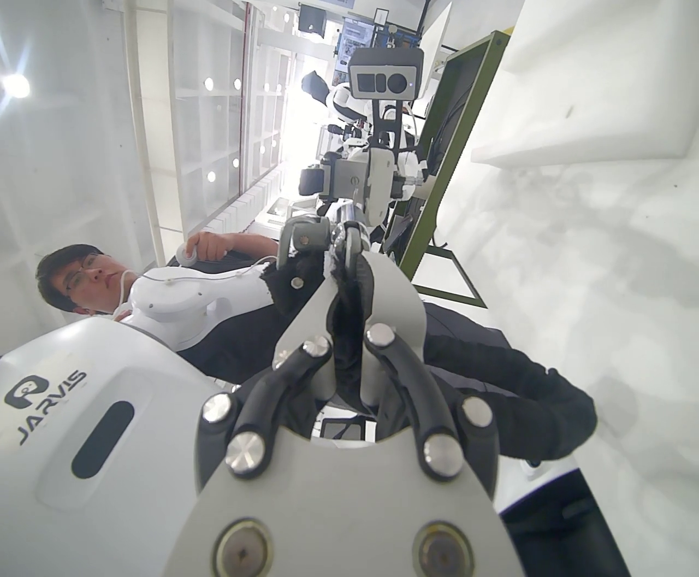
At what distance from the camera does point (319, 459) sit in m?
0.056

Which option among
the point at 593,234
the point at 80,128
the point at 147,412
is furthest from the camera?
the point at 80,128

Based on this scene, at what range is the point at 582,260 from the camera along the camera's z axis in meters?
0.233

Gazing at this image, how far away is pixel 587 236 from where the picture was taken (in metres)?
0.232

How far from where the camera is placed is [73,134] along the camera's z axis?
125.20 inches

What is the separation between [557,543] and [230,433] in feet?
2.968

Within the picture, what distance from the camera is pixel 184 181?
196.51 inches

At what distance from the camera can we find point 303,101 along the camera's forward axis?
5722 millimetres

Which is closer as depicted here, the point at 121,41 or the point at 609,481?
the point at 609,481

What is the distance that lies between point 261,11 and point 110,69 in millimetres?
3491

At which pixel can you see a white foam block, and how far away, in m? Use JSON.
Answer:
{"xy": [600, 82], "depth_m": 0.224}

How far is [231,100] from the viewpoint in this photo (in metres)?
5.590

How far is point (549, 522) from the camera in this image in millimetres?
583

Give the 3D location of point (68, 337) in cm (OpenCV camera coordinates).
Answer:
(-31.2, 6.6, 27.0)

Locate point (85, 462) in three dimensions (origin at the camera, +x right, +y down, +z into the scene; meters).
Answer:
(-0.225, 0.157, 0.200)

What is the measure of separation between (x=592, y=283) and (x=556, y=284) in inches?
1.45

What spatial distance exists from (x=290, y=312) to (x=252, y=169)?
749.7 cm

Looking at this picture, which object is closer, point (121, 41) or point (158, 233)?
point (121, 41)
